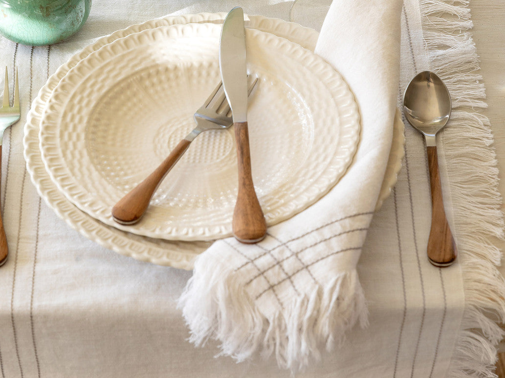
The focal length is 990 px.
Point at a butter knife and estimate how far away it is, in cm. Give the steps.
Pixel: (239, 105)
Endpoints: (230, 11), (251, 243)
Span in the image = √((251 - 230)² + (243 - 11)²) = 233 px
True span ≈ 18.1 cm
Depth = focal length × true span / span in the image = 990 × 18.1 / 233 = 76.9 cm
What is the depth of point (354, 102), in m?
0.78
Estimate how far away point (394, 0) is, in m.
0.83
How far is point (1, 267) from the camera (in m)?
0.72
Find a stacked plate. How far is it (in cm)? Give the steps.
Pixel: (159, 110)
Endpoints: (26, 152), (400, 119)
Span in the image = √((400 - 26)² + (152 - 119)²) = 375 px
True span ≈ 29.4 cm
Depth = focal length × true span / span in the image = 990 × 29.4 / 375 = 77.6 cm
